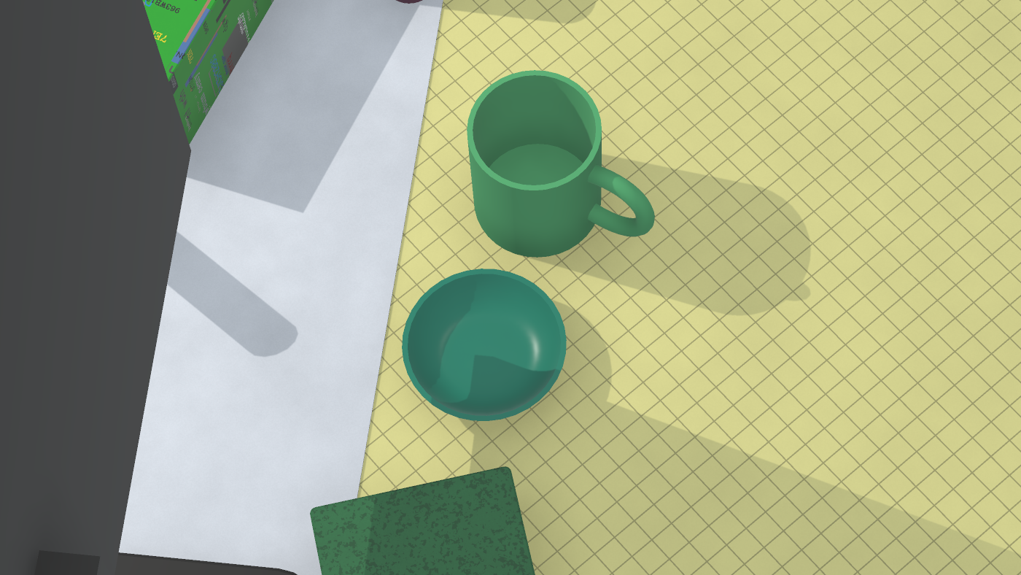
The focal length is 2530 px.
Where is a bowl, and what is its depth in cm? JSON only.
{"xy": [483, 344], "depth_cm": 134.7}
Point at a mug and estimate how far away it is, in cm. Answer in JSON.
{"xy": [543, 149], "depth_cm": 139.2}
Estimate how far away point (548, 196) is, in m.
1.303
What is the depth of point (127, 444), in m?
1.171
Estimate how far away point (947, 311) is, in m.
1.351
